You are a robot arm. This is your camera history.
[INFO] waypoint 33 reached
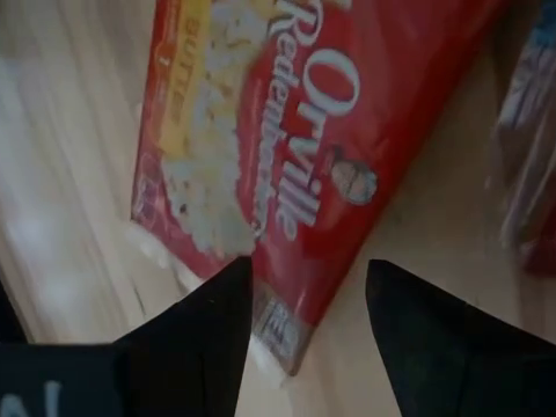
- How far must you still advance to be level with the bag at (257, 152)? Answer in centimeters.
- About 1.0 centimetres.
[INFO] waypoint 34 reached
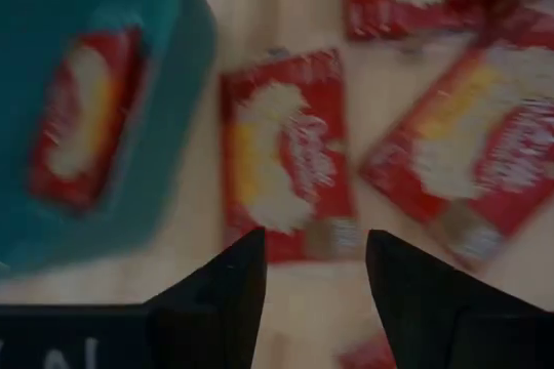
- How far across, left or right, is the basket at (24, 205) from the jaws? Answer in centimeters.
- Left 25.6 centimetres.
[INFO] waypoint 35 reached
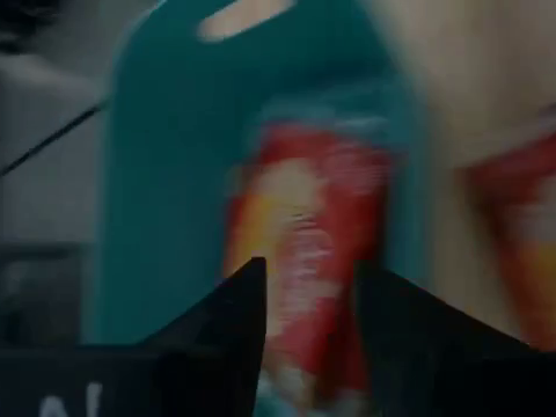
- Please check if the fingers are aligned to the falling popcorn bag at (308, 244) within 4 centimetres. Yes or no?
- Yes.
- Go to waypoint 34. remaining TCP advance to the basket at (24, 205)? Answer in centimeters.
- About 17.9 centimetres.
